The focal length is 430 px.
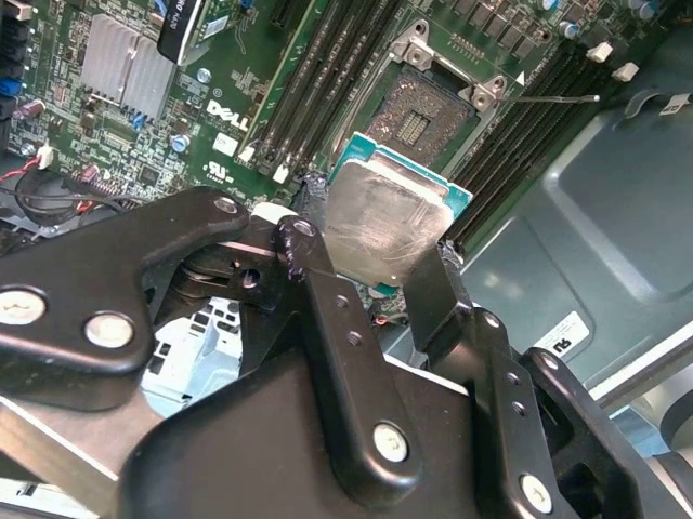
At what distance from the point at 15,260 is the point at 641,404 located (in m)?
0.42

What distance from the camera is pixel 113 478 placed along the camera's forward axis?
2.08 inches

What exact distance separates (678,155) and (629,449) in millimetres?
173

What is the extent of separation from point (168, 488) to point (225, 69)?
24.1 centimetres

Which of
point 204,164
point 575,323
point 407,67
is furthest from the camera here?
point 204,164

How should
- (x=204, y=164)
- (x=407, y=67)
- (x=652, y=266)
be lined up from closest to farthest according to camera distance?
(x=652, y=266)
(x=407, y=67)
(x=204, y=164)

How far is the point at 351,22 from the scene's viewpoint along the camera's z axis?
0.749ft

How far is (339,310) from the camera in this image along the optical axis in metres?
0.08

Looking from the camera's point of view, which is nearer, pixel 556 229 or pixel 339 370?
pixel 339 370

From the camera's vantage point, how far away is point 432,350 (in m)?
0.12

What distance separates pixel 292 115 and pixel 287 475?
0.750 feet

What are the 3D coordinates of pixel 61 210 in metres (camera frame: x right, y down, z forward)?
(-0.188, -0.031, 0.283)

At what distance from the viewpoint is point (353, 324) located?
8.1 centimetres

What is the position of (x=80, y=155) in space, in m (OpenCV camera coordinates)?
(-0.169, -0.066, 0.273)

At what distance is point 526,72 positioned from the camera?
0.24 metres

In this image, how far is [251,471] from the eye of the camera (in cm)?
5.5

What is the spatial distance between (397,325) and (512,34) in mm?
227

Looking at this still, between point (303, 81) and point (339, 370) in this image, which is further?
point (303, 81)

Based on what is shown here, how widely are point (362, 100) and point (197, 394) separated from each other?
215 millimetres

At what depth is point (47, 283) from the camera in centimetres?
6.1

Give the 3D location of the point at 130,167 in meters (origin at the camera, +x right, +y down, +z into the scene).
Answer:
(-0.139, -0.059, 0.278)

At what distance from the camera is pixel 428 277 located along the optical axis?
0.474 ft

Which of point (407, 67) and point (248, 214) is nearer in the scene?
point (248, 214)
